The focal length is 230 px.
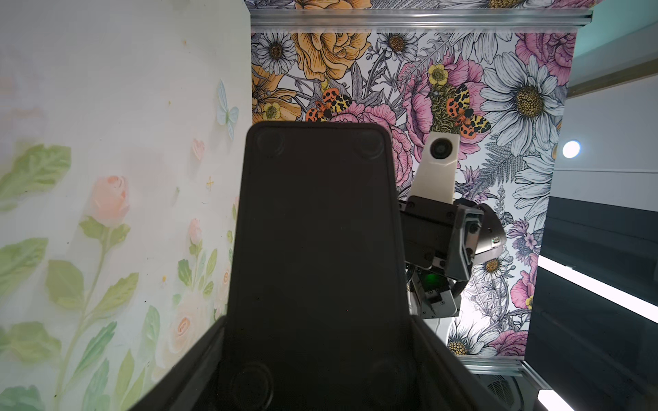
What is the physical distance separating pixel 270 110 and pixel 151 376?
0.644m

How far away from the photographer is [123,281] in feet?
0.825

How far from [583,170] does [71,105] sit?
8.499 ft

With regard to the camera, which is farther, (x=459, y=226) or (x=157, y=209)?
(x=157, y=209)

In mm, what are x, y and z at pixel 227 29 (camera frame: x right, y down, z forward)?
(-204, -342, 496)

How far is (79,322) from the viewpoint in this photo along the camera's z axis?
0.207 m

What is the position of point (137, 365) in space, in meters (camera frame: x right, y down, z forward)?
(-0.219, 0.185, 0.273)

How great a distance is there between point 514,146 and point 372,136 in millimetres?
864

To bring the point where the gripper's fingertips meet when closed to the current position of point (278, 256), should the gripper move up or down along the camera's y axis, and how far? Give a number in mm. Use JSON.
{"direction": "up", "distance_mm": 29}

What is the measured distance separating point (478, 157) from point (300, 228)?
0.827 meters

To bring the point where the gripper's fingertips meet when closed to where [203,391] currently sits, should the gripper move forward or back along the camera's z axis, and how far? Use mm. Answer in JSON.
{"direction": "back", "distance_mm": 21}

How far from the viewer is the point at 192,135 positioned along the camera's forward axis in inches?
14.81

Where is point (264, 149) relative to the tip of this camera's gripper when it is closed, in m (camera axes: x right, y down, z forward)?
(-0.025, -0.071, 0.005)

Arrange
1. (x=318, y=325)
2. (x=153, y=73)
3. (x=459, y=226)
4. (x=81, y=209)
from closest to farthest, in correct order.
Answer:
(x=318, y=325)
(x=459, y=226)
(x=81, y=209)
(x=153, y=73)

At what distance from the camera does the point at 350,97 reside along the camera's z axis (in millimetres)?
722

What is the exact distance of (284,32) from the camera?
698 mm

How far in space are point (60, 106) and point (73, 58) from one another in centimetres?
4.3

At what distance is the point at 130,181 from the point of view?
258mm

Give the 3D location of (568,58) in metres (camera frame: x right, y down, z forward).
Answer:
(0.736, -0.394, 0.688)

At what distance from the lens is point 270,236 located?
0.305ft

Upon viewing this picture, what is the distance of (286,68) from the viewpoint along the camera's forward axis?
2.334 ft

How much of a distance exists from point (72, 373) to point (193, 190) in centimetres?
23.8

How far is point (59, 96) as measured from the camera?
18.8cm

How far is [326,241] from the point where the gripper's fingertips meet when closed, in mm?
34

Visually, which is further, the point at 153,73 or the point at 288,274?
the point at 153,73

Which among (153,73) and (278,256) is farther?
(153,73)

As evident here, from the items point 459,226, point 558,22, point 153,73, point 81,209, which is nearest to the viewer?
point 459,226
